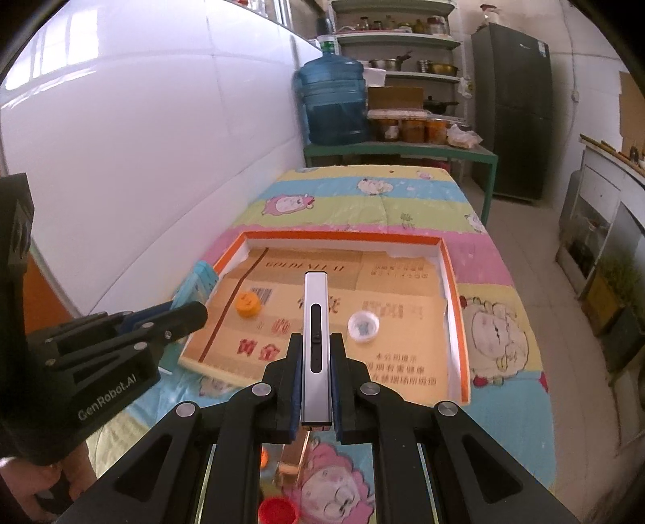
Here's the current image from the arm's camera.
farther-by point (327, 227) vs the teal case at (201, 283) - 252 millimetres.
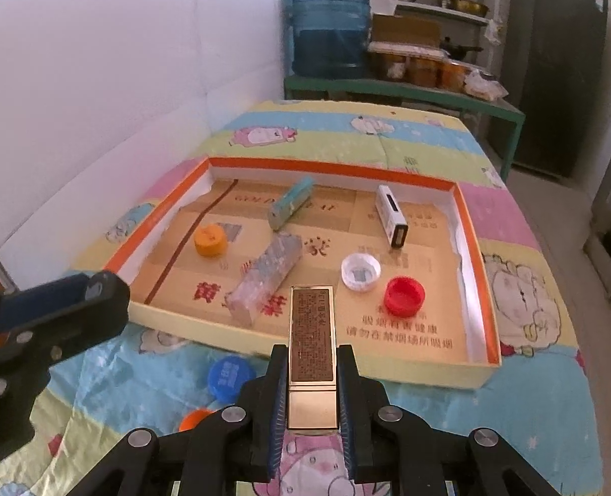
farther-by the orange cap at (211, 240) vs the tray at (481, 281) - 55 millimetres.
